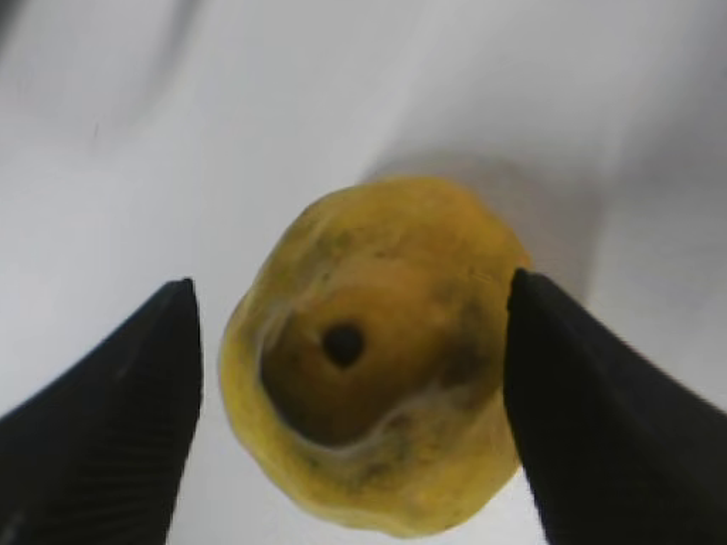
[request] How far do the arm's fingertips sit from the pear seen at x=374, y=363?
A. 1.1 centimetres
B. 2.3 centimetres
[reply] B
